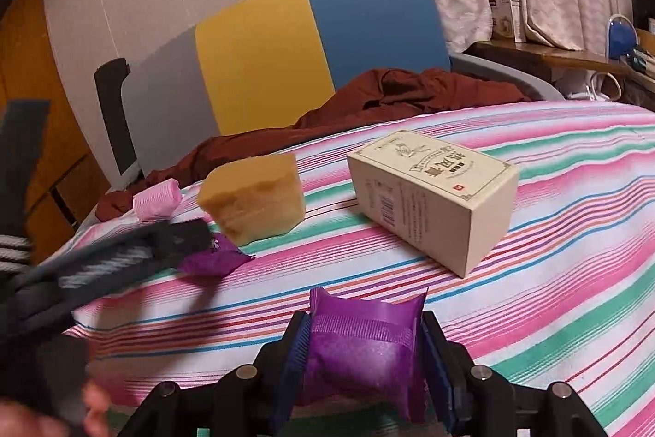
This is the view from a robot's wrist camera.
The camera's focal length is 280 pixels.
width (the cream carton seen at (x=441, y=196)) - 6.8 centimetres
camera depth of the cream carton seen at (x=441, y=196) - 13.0 centimetres
